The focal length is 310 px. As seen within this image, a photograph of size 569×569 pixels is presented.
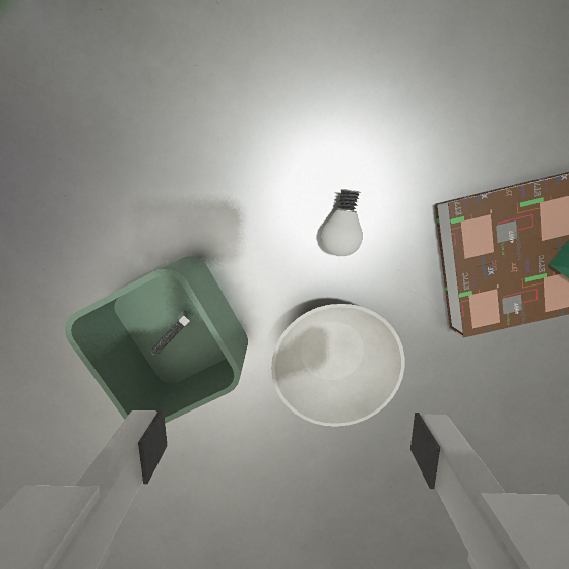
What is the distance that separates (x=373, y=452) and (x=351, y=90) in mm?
347

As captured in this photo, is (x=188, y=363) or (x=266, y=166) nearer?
(x=266, y=166)

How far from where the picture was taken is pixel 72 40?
0.793 ft

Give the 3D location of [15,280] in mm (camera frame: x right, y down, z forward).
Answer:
(-244, -3, 283)

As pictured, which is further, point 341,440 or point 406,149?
point 341,440

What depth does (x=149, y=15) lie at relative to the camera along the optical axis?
23.9 cm

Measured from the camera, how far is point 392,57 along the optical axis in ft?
0.814

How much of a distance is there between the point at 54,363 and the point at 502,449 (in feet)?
1.532

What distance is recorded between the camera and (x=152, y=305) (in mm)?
287

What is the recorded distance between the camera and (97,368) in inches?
9.34

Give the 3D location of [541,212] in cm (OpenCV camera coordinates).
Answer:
(20.9, -5.8, 25.4)

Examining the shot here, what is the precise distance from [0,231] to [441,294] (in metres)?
0.400

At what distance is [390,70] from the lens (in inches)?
9.85

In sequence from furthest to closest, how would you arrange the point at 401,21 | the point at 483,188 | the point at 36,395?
the point at 36,395, the point at 483,188, the point at 401,21

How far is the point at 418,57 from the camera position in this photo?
0.248 m

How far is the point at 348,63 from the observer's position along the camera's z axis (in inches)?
9.79

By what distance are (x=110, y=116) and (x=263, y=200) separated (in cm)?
14.0
